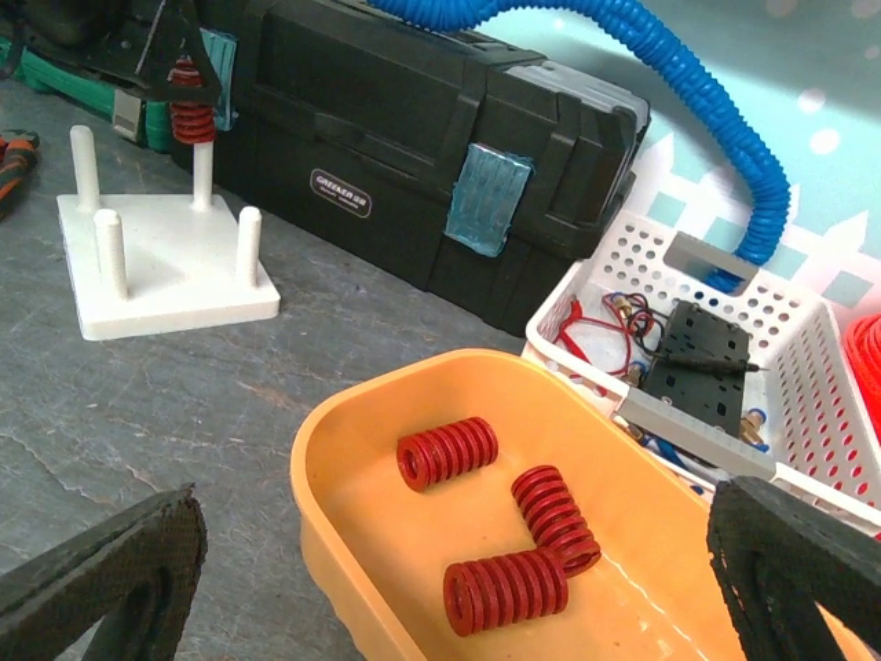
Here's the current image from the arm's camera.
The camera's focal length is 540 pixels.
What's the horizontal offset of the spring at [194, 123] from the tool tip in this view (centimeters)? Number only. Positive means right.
-18.1

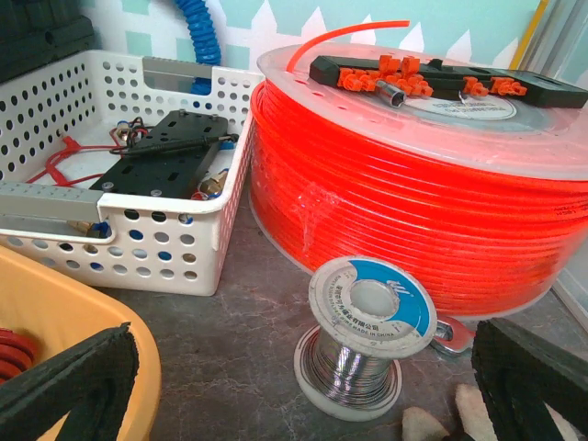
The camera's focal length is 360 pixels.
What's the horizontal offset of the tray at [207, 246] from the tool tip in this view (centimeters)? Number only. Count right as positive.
-5.2

